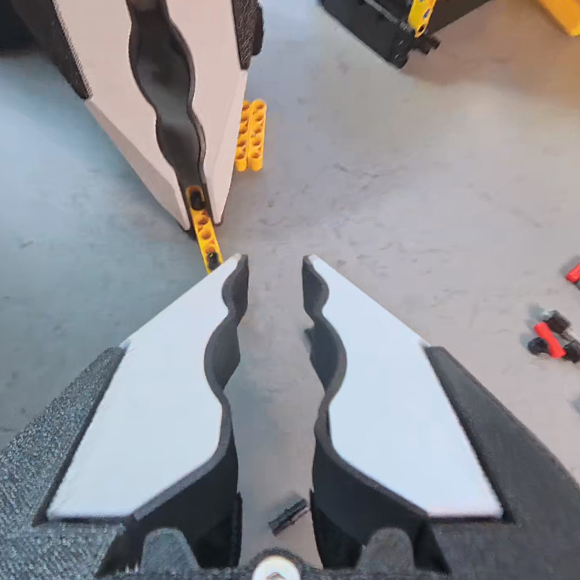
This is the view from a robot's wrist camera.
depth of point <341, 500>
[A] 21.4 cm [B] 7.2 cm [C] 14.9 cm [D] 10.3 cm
[B] 7.2 cm
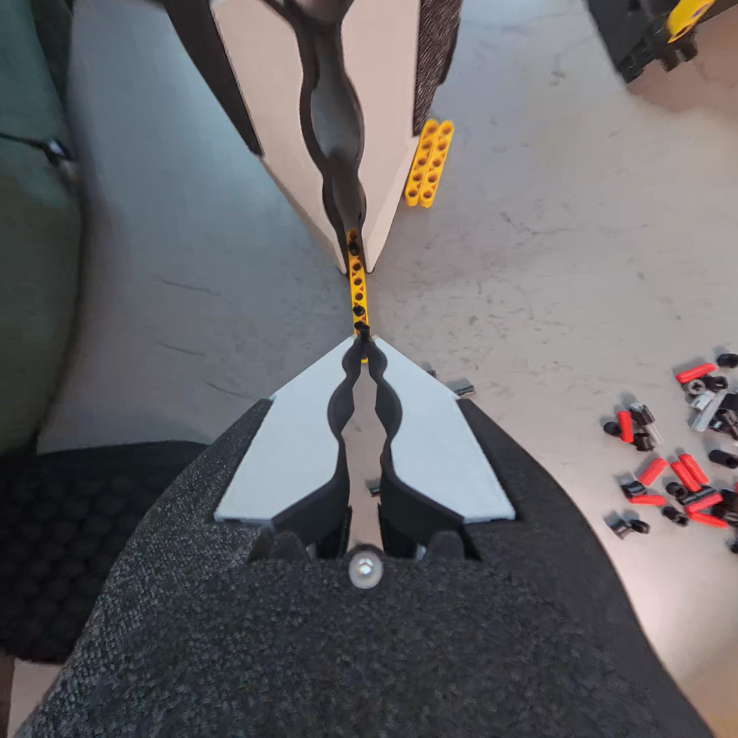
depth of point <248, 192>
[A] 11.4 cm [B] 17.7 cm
[B] 17.7 cm
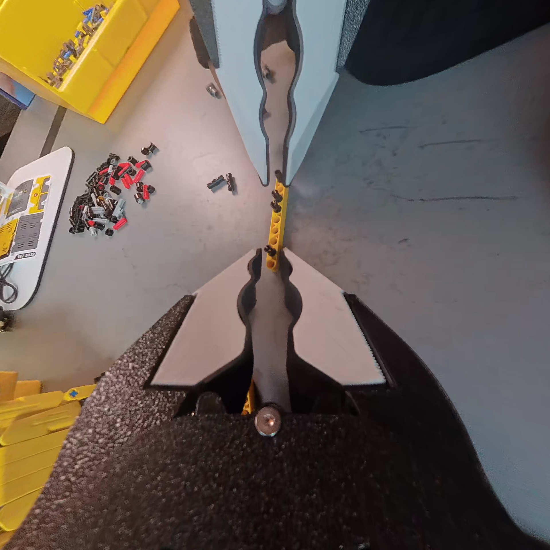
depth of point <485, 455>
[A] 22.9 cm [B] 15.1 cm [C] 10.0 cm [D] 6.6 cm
[C] 10.0 cm
